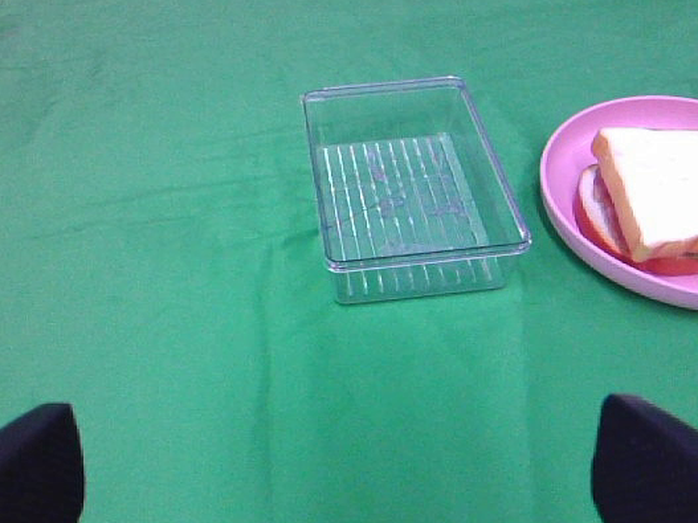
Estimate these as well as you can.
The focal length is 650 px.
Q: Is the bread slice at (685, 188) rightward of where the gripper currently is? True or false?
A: True
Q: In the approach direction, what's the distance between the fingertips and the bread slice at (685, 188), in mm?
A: 361
